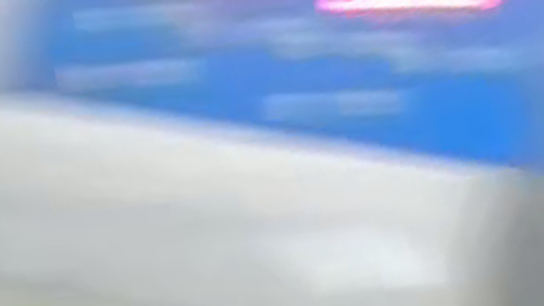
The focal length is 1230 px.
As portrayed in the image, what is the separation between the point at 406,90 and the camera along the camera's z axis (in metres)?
0.350

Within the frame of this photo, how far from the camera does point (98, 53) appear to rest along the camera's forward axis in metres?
0.367

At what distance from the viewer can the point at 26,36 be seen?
1.214 feet

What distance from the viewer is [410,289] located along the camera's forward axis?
33.6cm

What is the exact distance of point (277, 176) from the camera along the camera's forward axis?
1.150 feet

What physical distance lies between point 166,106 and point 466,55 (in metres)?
0.088

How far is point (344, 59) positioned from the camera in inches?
14.08

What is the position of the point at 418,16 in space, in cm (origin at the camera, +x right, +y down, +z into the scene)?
(4.3, -4.0, 35.9)

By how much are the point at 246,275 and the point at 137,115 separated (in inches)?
2.23

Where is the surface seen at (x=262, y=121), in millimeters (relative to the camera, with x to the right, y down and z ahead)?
(-3, -9, 356)

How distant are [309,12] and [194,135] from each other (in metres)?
0.050

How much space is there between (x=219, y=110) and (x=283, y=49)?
0.086ft

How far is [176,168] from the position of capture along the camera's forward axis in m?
0.354

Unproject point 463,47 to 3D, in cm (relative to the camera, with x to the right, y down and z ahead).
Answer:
(5.5, -3.0, 35.1)

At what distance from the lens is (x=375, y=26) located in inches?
14.17

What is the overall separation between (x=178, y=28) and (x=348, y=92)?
55 mm

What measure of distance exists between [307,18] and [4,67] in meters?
0.090

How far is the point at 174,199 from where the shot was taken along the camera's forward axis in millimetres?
351
